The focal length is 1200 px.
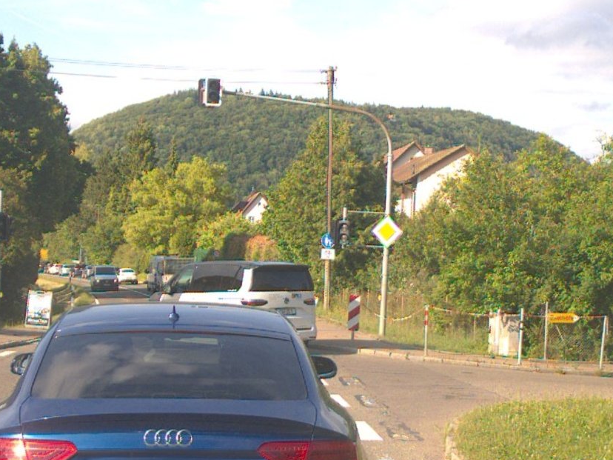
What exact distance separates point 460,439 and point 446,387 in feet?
26.3

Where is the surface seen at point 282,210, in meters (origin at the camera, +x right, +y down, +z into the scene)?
(-1.15, -0.87, 56.34)

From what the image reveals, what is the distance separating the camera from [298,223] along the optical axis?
5455cm

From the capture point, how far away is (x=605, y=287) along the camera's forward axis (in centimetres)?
2753

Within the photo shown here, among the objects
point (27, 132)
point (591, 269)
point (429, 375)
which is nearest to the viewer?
point (429, 375)

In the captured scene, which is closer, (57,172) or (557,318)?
(557,318)

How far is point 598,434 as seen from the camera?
471 inches

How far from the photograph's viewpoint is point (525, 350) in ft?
92.8

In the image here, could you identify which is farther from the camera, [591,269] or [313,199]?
[313,199]

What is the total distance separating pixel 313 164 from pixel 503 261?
2695 cm

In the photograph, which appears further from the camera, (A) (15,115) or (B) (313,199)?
(A) (15,115)

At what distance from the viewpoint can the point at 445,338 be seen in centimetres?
3189

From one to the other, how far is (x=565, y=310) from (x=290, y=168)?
101 ft

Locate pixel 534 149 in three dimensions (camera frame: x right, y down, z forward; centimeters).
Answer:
(552, -186, 2916)

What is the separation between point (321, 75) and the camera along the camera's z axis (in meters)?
52.2

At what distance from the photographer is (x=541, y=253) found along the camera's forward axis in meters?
28.6

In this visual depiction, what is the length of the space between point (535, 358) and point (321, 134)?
95.2 feet

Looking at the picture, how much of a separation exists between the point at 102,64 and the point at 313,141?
11.3 m

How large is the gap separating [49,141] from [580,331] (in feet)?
161

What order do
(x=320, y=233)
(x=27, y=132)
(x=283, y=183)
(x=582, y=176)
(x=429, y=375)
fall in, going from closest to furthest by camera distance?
(x=429, y=375) → (x=582, y=176) → (x=320, y=233) → (x=283, y=183) → (x=27, y=132)

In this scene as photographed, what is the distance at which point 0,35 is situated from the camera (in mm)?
73338

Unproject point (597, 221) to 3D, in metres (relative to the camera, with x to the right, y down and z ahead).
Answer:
(6.56, -0.19, 27.10)

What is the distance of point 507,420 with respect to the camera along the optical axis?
39.9 ft
